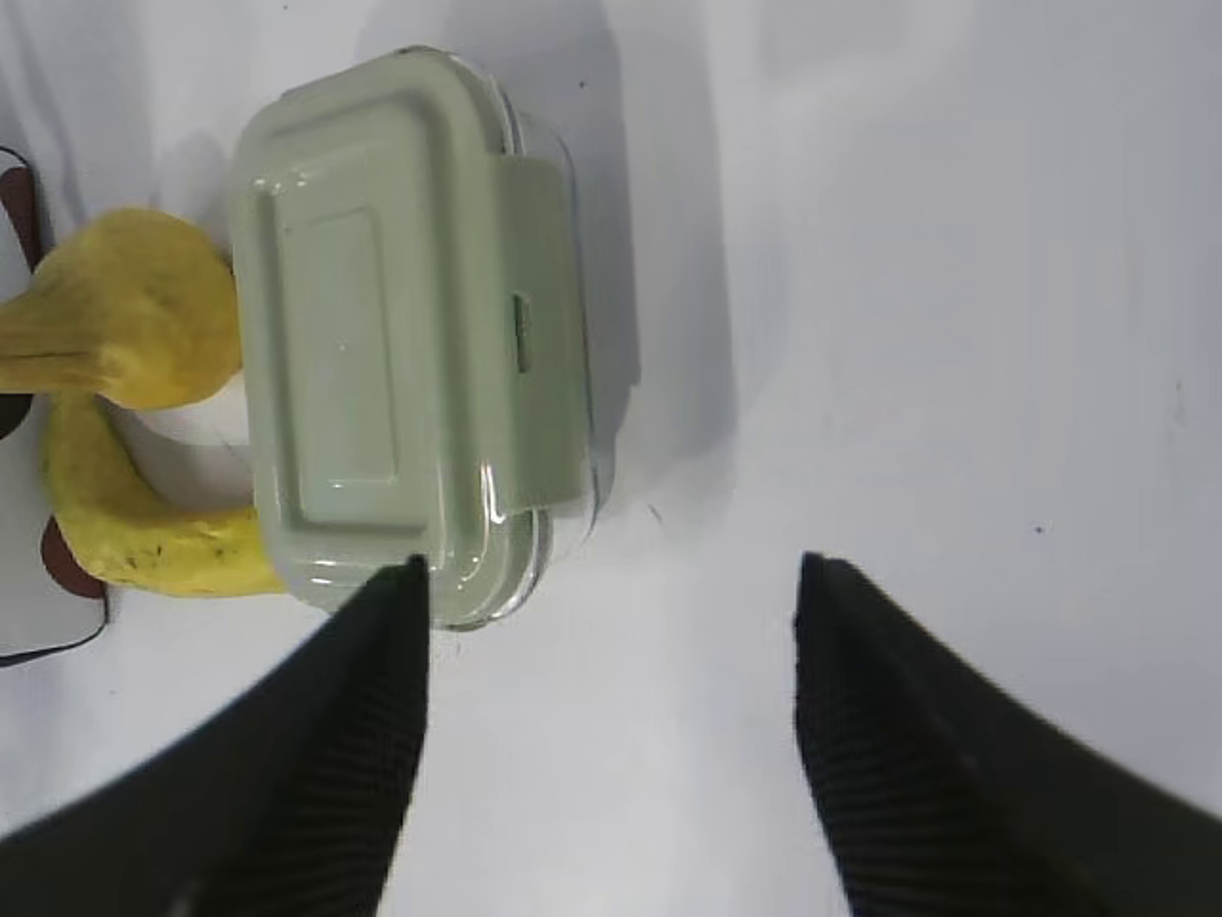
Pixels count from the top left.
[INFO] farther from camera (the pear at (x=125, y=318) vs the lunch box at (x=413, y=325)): The pear
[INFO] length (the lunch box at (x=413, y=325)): 14.3 centimetres
